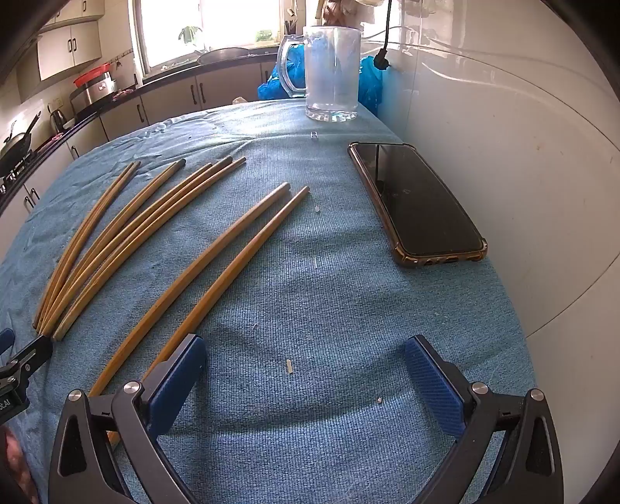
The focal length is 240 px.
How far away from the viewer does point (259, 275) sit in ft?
0.456

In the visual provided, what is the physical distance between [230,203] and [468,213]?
32.3 cm

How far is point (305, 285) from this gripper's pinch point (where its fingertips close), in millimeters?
27

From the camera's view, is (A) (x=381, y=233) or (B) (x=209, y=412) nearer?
(B) (x=209, y=412)

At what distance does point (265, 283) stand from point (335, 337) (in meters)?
0.050

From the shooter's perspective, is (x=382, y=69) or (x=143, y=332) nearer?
(x=143, y=332)

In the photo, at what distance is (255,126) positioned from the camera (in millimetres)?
283

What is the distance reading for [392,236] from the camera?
5.91 inches

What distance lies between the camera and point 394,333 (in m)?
0.116

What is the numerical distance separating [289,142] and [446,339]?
0.245 meters

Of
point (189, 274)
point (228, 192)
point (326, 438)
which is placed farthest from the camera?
point (228, 192)

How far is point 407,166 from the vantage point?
7.80 inches

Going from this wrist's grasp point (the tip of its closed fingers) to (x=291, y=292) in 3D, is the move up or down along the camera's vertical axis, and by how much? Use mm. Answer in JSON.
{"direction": "up", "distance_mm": 23}

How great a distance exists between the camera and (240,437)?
85 mm

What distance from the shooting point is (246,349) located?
0.112 m

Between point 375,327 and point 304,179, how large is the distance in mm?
140

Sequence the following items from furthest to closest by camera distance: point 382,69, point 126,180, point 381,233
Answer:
point 382,69
point 126,180
point 381,233

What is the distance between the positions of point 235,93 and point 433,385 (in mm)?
1452

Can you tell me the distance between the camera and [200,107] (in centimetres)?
104.0

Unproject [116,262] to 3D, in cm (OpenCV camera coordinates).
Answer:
(-14.5, -0.4, 14.0)

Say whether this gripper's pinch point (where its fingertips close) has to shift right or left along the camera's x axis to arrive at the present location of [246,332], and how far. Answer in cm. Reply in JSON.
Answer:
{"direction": "left", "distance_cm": 3.2}

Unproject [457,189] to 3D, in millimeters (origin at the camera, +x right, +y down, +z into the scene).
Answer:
(239, -122, 303)

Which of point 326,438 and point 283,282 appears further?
point 283,282

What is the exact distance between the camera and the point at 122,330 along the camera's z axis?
0.371 feet

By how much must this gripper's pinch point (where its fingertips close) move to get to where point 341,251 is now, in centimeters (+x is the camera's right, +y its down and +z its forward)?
(2.1, -4.6, 2.0)

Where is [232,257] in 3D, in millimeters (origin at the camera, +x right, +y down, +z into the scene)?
(-46, -6, 146)

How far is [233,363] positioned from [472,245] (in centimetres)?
17.2
